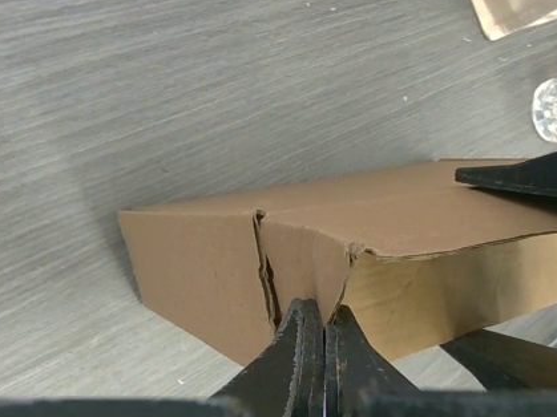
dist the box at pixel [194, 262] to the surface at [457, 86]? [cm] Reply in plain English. The actual distance between the box at pixel [194, 262] and the surface at [457, 86] is close to 33.1 cm.
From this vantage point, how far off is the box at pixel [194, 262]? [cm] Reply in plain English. The box at pixel [194, 262] has a depth from the camera of 22.6 cm.
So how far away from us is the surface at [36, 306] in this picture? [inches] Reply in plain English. The depth of the surface at [36, 306] is 12.0 in.
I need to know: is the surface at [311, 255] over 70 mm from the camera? Yep
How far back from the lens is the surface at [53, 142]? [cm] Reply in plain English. The camera sees the surface at [53, 142] at a depth of 31.3 cm.
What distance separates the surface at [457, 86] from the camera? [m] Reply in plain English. The estimated depth of the surface at [457, 86] from the camera is 0.459 m.
